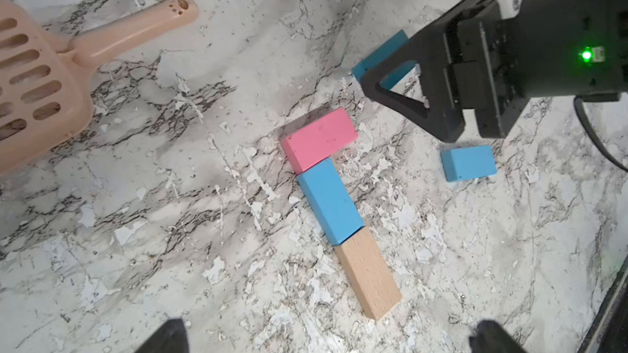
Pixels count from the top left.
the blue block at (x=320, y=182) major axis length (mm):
58
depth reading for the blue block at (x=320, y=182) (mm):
278
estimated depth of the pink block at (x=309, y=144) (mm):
284
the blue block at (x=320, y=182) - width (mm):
30
